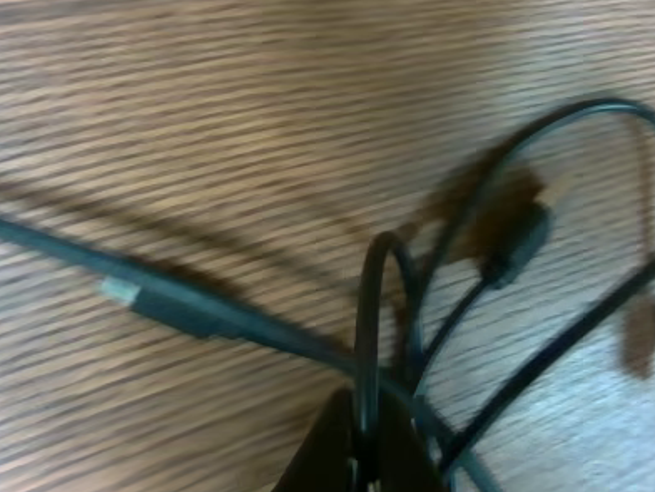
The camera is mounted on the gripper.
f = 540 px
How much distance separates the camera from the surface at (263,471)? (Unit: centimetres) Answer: ~12.6 cm
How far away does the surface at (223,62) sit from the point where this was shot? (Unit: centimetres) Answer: ~10.9 cm
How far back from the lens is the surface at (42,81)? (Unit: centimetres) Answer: ~9.9 cm
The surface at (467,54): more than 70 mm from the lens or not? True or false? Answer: true
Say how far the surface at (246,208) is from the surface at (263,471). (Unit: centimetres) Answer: ~6.0 cm
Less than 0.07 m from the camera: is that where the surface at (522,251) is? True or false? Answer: false
